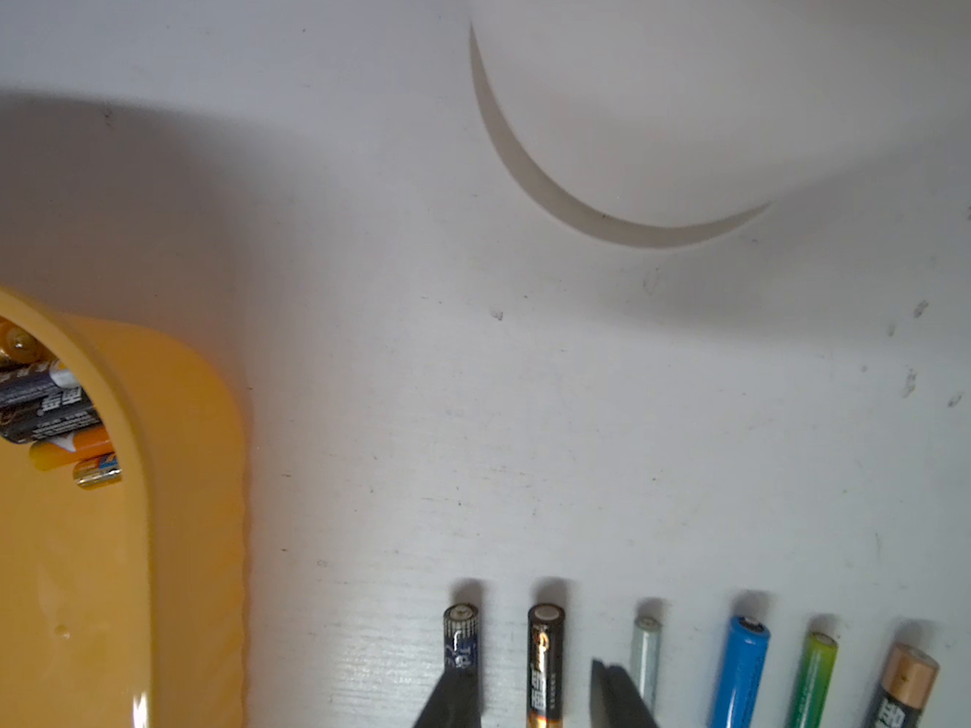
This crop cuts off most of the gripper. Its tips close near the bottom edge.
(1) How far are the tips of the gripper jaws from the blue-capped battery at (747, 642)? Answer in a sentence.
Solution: Measured from the fingertips, the blue-capped battery at (747, 642) is 11.8 centimetres away.
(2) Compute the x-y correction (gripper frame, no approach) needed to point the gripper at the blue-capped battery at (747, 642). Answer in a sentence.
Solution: In the tool frame, pointing the fingers straight at the blue-capped battery at (747, 642) calls for a shift of 7.9 centimetres to the right and 6.1 centimetres down.
